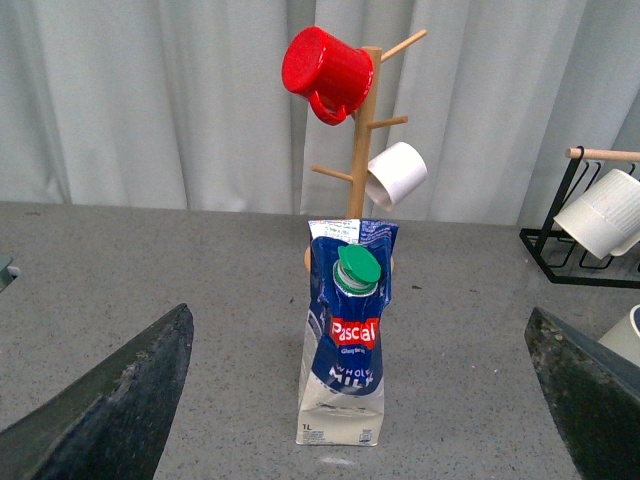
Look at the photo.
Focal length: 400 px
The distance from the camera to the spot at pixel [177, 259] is 57.6 centimeters.
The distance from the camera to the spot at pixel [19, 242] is 59.2 centimeters.
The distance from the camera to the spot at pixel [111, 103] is 59.5 centimeters.
